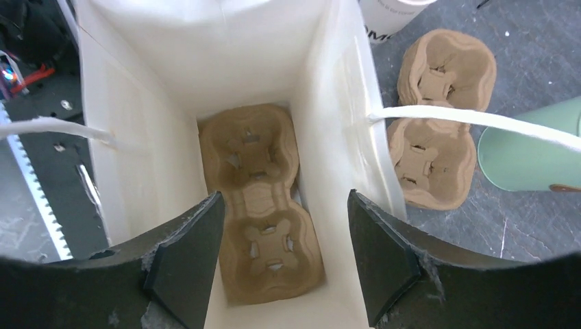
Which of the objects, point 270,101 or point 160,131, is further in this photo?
point 270,101

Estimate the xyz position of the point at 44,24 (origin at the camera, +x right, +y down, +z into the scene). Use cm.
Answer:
(-27.6, -15.9, 33.1)

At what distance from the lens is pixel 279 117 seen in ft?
1.055

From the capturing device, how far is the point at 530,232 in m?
0.420

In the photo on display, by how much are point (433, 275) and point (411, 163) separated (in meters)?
0.337

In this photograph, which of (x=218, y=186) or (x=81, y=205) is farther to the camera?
(x=81, y=205)

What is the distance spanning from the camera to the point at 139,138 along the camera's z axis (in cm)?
16.6

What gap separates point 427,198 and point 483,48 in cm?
19.7

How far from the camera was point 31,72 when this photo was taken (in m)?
0.359

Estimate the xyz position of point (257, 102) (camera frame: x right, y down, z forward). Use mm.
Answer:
(-33, -66, 310)

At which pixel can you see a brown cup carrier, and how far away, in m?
[253, 157], 0.336 m

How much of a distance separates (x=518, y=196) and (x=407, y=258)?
460 millimetres

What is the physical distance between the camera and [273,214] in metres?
0.331

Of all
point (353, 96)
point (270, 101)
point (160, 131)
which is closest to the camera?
point (353, 96)

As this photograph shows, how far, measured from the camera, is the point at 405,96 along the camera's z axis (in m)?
0.357

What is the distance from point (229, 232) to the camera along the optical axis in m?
0.324

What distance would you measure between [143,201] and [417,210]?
357 mm

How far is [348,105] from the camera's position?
158 mm
